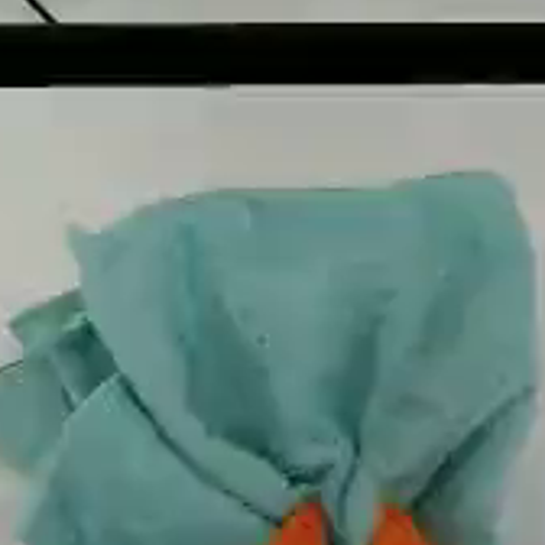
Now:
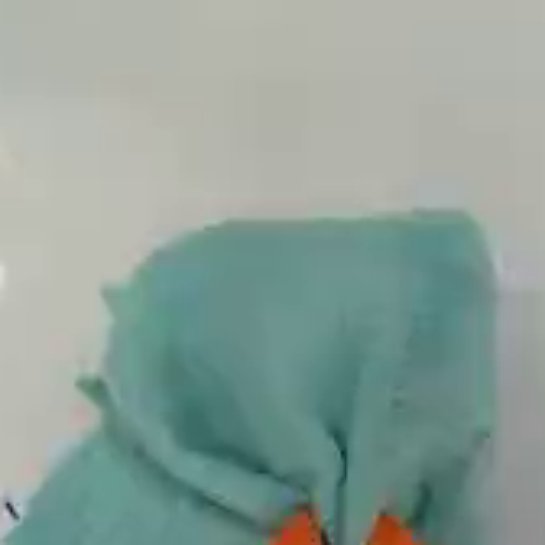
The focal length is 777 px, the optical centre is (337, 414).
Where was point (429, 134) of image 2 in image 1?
out of view
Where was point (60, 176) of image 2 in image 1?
out of view
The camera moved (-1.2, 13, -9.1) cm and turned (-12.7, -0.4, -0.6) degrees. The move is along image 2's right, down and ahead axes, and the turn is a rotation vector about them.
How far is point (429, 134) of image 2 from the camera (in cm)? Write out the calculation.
Match in image 1: out of view, so can't triangulate
Depth by eye ≈ 29.8 cm
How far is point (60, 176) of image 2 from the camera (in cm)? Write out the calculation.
Match in image 1: out of view, so can't triangulate
Depth by eye ≈ 29.4 cm
